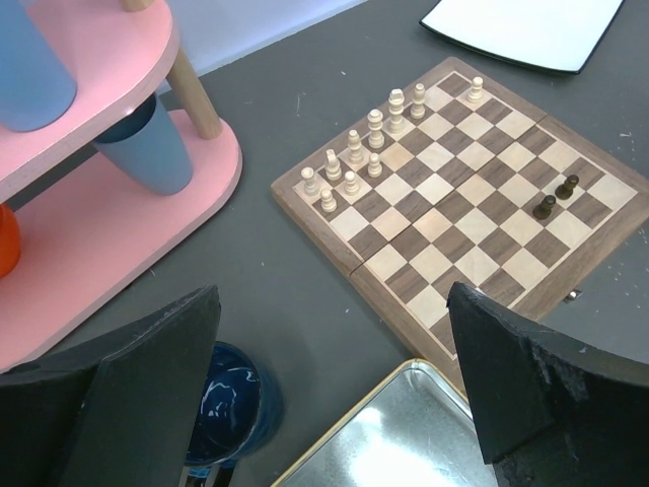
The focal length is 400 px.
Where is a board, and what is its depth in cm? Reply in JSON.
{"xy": [444, 217], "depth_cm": 39.9}
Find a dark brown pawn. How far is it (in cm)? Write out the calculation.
Position in the image: (564, 192)
Edges: (559, 197), (577, 177)
Apparent size = sqrt((577 - 559)^2 + (197 - 177)^2) = 27 px
Physical size ≈ 2.5 cm
Distance from the camera = focal length * physical size / apparent size = 400 * 2.5 / 27 = 37.0 cm
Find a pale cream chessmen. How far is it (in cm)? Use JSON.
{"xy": [332, 169], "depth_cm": 42.2}
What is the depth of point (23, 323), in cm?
40.6
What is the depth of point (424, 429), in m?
0.338
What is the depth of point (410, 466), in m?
0.328
